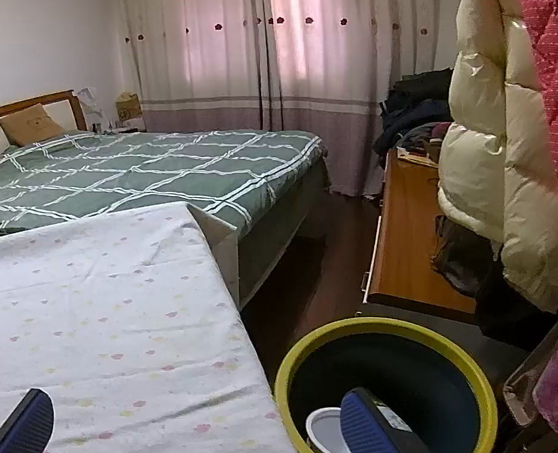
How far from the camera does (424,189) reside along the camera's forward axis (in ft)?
4.618

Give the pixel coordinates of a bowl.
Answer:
[323, 429]

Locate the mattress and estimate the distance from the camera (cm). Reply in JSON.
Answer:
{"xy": [55, 357], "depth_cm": 27.8}

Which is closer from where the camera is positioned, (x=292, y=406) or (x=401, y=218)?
(x=292, y=406)

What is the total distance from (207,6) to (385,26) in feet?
5.005

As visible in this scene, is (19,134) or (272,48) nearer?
(19,134)

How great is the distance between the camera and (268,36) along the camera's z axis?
9.406 feet

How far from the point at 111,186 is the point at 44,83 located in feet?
6.737

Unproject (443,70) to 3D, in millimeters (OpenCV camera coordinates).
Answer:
(1336, -1246, 2521)

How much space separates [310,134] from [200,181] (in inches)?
44.72

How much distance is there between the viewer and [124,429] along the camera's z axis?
0.218 metres

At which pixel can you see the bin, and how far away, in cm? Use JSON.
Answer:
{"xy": [386, 333], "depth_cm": 42.3}

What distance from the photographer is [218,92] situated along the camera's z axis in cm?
317.2

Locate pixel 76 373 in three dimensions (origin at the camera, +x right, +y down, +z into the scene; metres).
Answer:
(-0.171, 0.124, 0.264)

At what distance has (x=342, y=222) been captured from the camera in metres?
2.689

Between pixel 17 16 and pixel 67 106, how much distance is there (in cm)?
100.0

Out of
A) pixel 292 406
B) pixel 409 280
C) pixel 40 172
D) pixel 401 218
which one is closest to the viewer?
pixel 292 406

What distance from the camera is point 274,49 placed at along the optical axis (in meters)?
2.901

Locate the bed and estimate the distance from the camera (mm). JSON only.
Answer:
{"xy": [133, 183], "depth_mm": 1431}

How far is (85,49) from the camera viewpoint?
293.2 centimetres

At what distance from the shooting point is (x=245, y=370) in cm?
28.6
